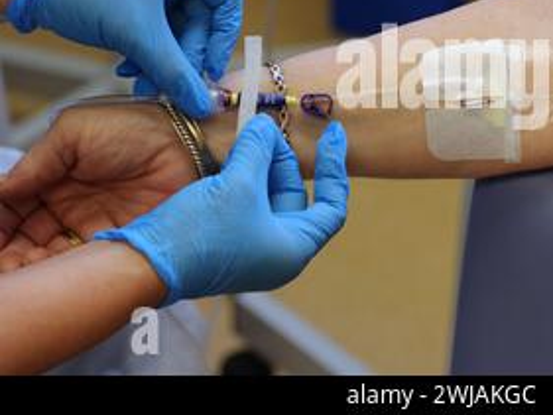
* **spatial distance the spot at pixel (489, 65) to the blue nitrile glove at (245, 219):** 19.2 centimeters
* **range to the blue nitrile glove at (245, 219):** 99.7 centimeters
* **Euclidean the spot at pixel (492, 124)–the spot at pixel (302, 213):** 13.6 centimeters
* **the spot at pixel (492, 124) z-depth:** 108.3 centimeters
* **the spot at pixel (276, 231) camera distance:** 101.2 centimeters
* **lens-to-spot at pixel (302, 213) distance:** 103.7 centimeters
